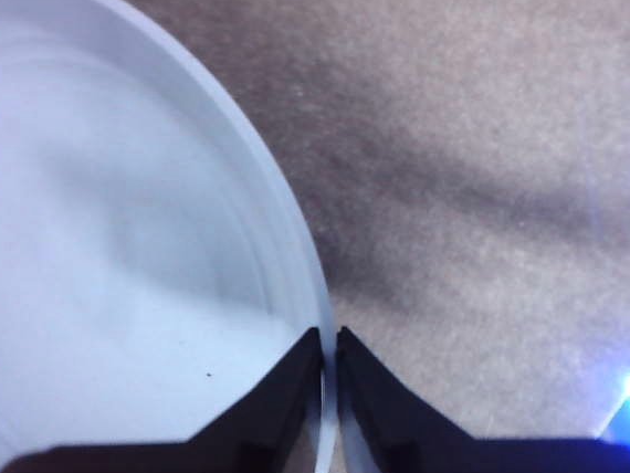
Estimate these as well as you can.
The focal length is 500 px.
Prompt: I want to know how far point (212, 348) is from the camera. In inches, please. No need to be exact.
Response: 6 in or so.

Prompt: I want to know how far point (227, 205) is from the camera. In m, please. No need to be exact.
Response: 0.15 m from the camera.

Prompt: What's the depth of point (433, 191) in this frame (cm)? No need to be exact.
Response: Its depth is about 14 cm.

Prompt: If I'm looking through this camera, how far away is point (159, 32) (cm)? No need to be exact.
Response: It's about 13 cm away.

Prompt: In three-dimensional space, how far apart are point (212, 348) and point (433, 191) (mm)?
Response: I get 84 mm.

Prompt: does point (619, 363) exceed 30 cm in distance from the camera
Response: no

